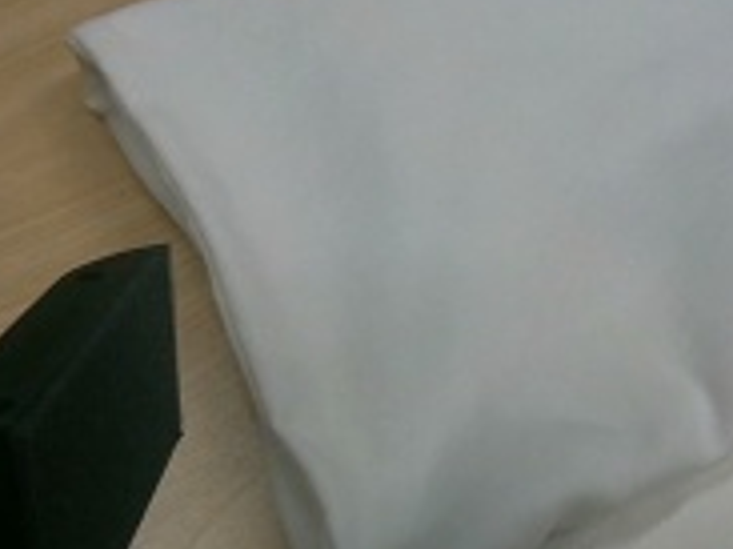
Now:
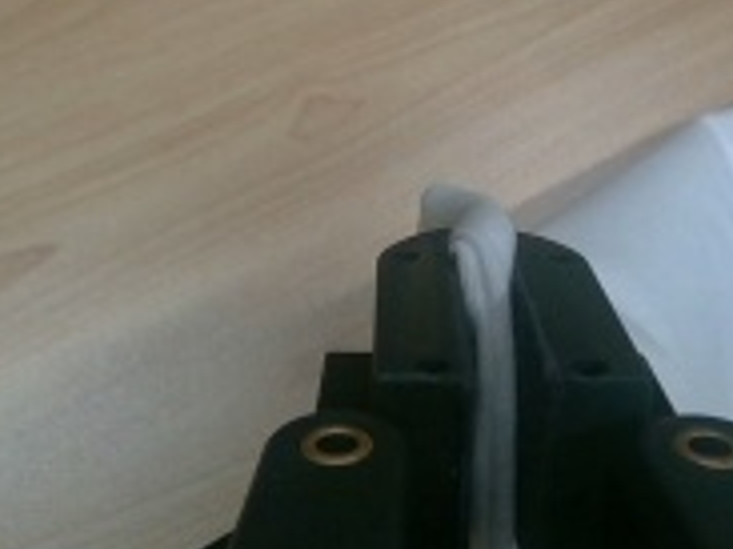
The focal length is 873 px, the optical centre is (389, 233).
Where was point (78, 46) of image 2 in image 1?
out of view
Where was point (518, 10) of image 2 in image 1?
out of view
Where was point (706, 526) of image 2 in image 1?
on the gripper
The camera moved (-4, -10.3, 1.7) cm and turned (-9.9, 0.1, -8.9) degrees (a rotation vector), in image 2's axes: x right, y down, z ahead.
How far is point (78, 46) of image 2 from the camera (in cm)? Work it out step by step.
Match in image 1: out of view, so can't triangulate
Estimated depth ≈ 22.6 cm
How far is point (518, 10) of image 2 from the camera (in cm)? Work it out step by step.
Match in image 1: out of view, so can't triangulate
Estimated depth ≈ 25.0 cm
